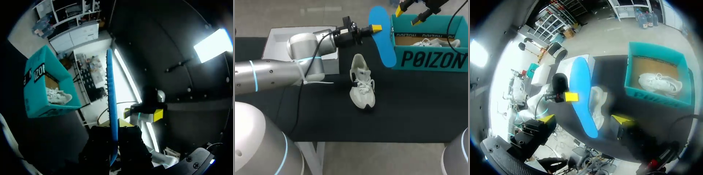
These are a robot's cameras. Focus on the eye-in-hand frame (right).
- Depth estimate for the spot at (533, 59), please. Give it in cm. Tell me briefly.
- That's 345.4 centimetres.
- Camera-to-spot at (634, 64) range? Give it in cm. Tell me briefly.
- Roughly 42.0 centimetres.
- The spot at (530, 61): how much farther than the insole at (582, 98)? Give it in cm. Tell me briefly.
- Depth difference is 316.8 centimetres.
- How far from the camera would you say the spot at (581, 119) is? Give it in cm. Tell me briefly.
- The spot at (581, 119) sits about 22.4 centimetres away.
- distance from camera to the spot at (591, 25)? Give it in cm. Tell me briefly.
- Its depth is about 227.0 centimetres.
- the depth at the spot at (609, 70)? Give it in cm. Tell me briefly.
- That's 53.3 centimetres.
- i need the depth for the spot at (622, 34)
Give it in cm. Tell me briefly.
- The depth is 140.6 centimetres.
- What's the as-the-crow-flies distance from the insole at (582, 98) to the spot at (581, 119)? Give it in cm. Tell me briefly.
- About 7.7 centimetres.
